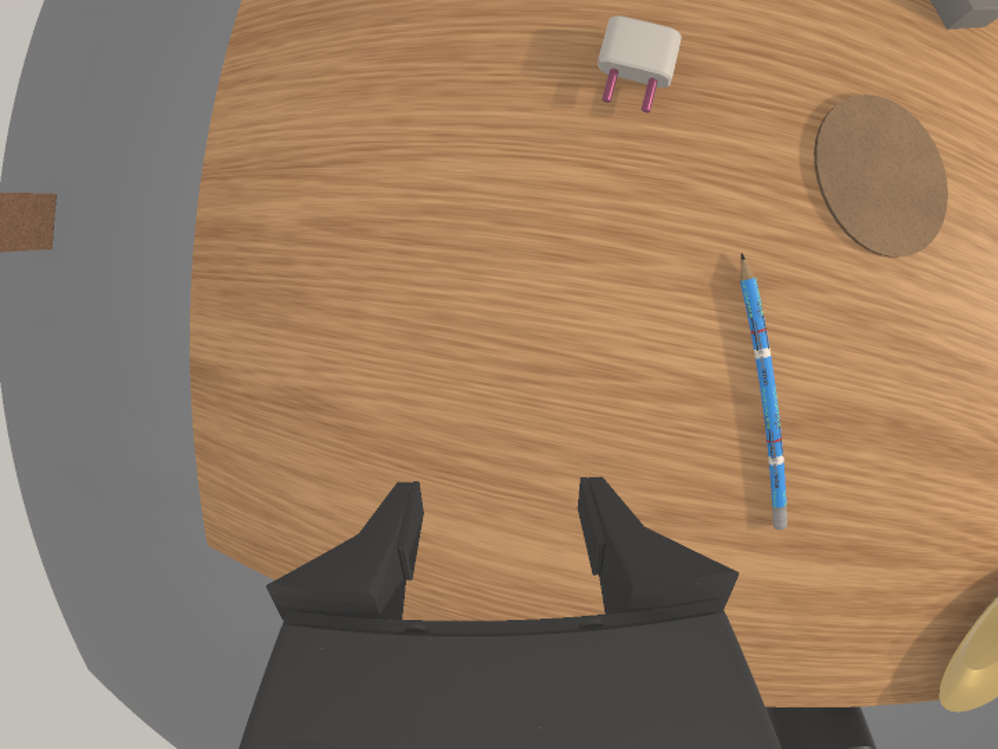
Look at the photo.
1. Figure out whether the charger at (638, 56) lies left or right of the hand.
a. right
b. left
a
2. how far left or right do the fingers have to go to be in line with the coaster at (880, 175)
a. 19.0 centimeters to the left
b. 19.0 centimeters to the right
b
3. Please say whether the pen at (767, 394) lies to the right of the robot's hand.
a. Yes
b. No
a
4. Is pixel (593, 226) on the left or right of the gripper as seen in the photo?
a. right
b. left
a
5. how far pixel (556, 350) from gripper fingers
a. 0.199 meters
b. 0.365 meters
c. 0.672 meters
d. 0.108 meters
d
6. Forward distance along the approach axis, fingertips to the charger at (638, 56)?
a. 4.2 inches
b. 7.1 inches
a
